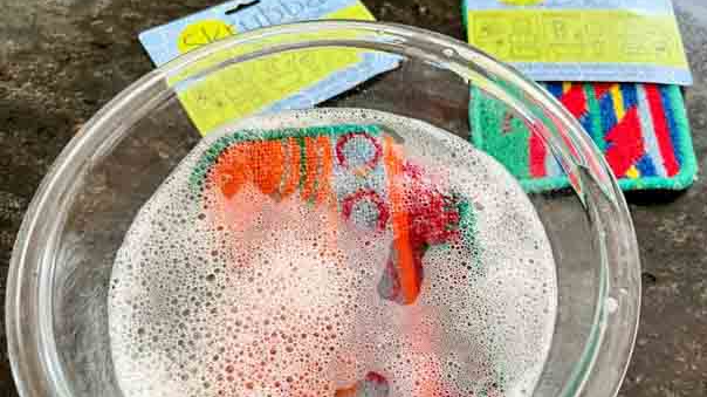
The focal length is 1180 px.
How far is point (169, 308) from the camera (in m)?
0.521
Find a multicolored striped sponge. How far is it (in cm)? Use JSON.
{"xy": [612, 127], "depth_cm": 56.6}
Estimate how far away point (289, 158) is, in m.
0.555
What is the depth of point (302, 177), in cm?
55.5
